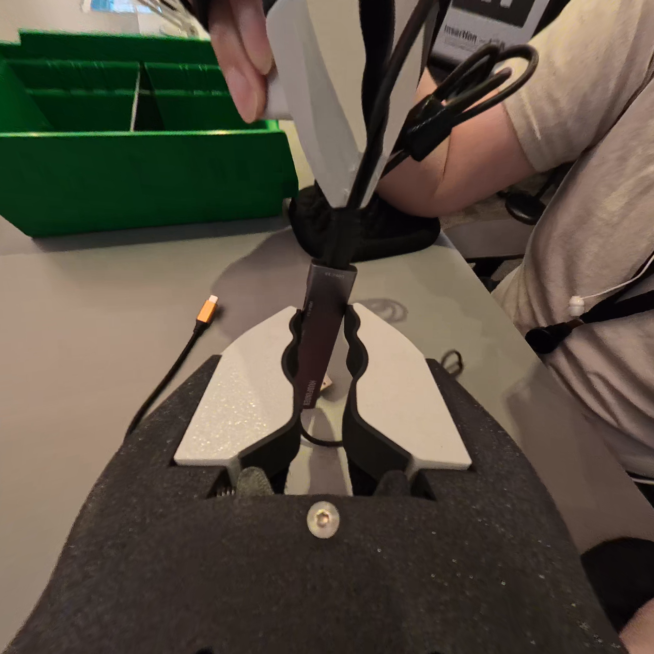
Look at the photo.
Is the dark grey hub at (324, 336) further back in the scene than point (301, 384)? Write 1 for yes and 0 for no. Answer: 0
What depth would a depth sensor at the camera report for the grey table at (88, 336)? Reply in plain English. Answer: Relative to the camera, the grey table at (88, 336) sits at a depth of 24.1 cm.
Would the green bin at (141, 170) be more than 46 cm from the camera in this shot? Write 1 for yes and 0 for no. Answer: 0
